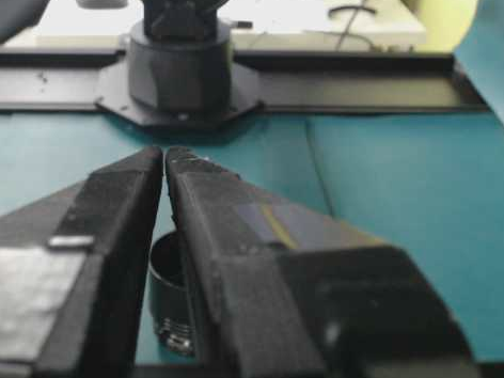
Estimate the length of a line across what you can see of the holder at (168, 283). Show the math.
Physical span ≈ 8.4 cm
Opposite edges: (159, 238), (175, 352)
Span in pixels = √((175 - 159)² + (352 - 238)²) = 115 px
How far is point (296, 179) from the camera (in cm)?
70.3
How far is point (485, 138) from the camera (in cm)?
79.8
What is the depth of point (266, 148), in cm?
76.1
